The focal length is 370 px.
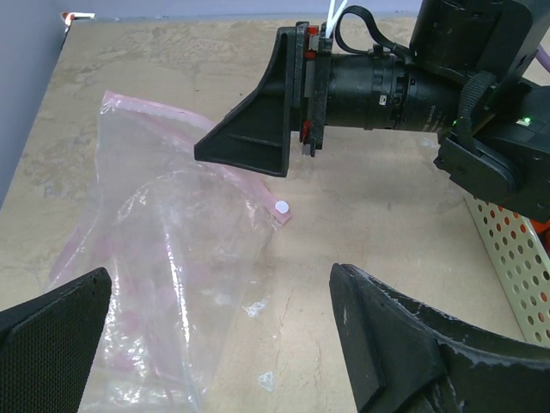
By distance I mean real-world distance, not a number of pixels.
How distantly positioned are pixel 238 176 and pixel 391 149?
0.637 feet

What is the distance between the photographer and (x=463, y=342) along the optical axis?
78mm

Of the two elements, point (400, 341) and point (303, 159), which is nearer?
point (400, 341)

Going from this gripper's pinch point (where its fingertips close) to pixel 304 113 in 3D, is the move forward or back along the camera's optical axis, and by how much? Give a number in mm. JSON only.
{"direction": "forward", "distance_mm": 116}

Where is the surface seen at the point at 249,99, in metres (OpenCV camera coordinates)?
(-0.019, -0.078, 0.268)

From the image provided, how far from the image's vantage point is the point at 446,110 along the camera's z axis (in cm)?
25.6

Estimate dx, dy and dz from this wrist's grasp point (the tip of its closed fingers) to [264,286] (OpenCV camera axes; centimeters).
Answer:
(0.8, 6.0, 24.7)

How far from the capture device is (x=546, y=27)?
223 mm

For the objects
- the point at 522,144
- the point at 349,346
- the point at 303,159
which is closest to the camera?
the point at 349,346

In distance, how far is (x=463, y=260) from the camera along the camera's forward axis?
410 millimetres

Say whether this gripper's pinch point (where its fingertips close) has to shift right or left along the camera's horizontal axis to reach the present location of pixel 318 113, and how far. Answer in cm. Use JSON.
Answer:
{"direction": "right", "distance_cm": 4.9}

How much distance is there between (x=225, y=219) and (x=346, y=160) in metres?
0.167

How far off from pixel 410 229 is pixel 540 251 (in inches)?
4.75

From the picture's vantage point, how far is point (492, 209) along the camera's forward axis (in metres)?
0.390

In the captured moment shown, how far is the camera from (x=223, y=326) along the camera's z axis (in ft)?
1.228

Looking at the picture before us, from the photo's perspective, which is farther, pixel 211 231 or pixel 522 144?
pixel 211 231

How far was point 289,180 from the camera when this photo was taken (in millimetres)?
453

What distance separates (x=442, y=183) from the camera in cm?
45.2

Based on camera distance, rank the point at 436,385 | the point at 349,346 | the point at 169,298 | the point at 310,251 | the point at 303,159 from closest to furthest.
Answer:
the point at 436,385
the point at 349,346
the point at 169,298
the point at 310,251
the point at 303,159

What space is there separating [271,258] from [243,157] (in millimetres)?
155

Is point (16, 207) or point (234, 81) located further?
point (234, 81)

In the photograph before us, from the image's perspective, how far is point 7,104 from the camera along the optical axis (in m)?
0.474

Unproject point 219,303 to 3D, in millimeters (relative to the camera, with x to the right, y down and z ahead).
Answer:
(-59, 102, 385)

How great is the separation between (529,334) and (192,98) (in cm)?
47.1

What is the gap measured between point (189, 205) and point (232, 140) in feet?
0.570

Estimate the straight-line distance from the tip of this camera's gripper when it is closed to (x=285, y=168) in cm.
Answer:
14.1

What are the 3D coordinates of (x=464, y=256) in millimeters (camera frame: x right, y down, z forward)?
(203, 54, 412)
